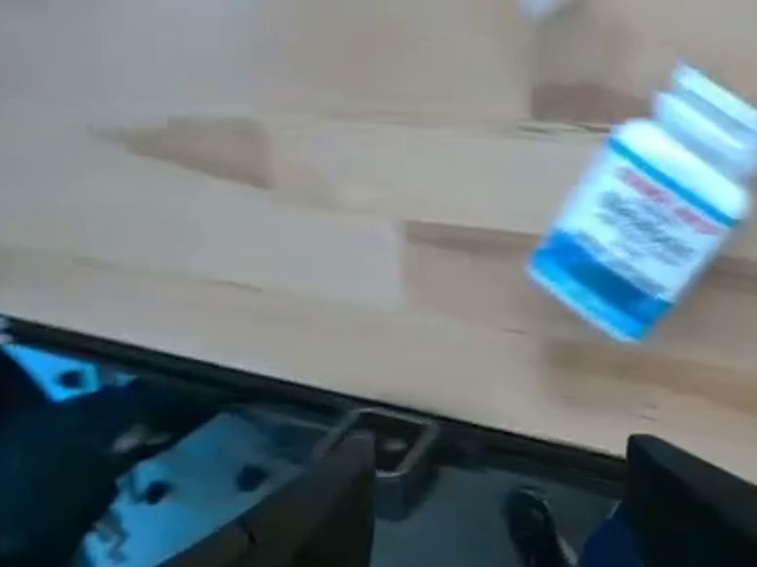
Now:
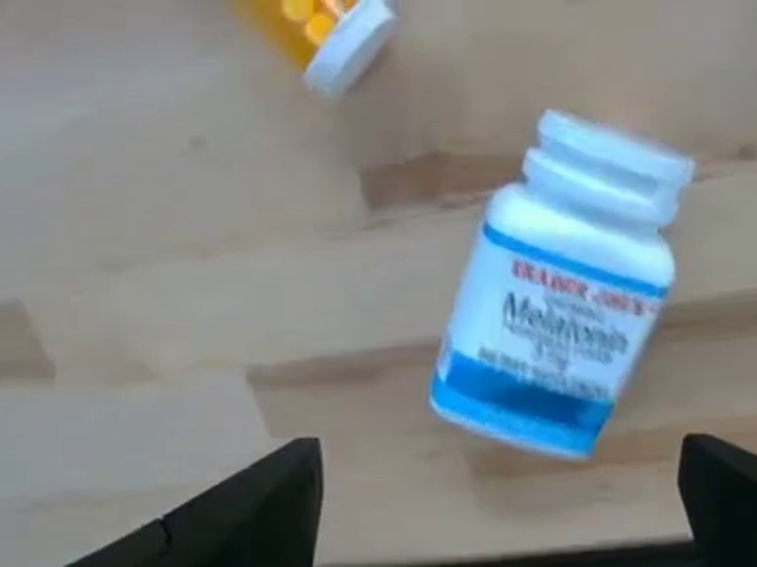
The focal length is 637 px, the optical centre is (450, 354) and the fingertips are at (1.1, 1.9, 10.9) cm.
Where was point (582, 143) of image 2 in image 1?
[701, 89]
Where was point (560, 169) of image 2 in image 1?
[679, 106]
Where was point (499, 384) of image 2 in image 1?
[579, 258]
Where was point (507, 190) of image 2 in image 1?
[636, 118]
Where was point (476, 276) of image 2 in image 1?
[588, 172]
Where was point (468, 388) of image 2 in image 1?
[555, 256]
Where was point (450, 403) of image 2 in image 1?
[539, 267]
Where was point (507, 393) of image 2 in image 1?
[583, 268]
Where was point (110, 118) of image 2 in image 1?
out of view
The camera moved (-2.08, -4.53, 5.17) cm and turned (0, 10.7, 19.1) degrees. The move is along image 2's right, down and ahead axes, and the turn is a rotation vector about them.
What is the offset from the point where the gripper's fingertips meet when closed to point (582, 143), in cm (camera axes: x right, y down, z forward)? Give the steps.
Same point in image 1: (701, 89)
Lens distortion: small
Corrected for the turn = (701, 89) rotated by (0, -10.7, -19.1) degrees = (479, 54)
Parallax in x = 479 - 582 = -103 px
Pixels from centre = 479 - 450 = 29 px
Depth = (focal length × move right - pixels from centre × move ahead) / parallax = (637 × (-2.08) - 29 × 5.17) / (-103) = (-1324.96 - 149.93) / (-103) = -1474.89 / (-103) = 14.3 cm
Right of the camera = (x - centre x) × depth / focal length = (582 - 450) × 14.3 / 637 = 3.0 cm
Down from the camera = (y - centre y) × depth / focal length = (143 - 354) × 14.3 / 637 = -4.7 cm
From the fingertips = (right, down, depth) - fingertips = (3.0, -4.7, 14.3) - (1.1, 1.9, 10.9) = (1.9, -6.6, 3.4) cm
Is that point where the fingertips would close? no
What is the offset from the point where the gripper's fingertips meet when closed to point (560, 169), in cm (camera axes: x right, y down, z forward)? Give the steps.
Same point in image 1: (679, 106)
Lens distortion: small
Corrected for the turn = (679, 106) rotated by (0, -10.7, -19.1) degrees = (465, 75)
Parallax in x = 465 - 560 = -95 px
Pixels from centre = 465 - 450 = 15 px
Depth = (focal length × move right - pixels from centre × move ahead) / parallax = (637 × (-2.08) - 15 × 5.17) / (-95) = (-1324.96 - 77.55) / (-95) = -1402.51 / (-95) = 14.8 cm
Right of the camera = (x - centre x) × depth / focal length = (560 - 450) × 14.8 / 637 = 2.6 cm
Down from the camera = (y - centre y) × depth / focal length = (169 - 354) × 14.8 / 637 = -4.3 cm
From the fingertips = (right, down, depth) - fingertips = (2.6, -4.3, 14.8) - (1.1, 1.9, 10.9) = (1.5, -6.2, 3.9) cm
Is that point where the fingertips would close? no
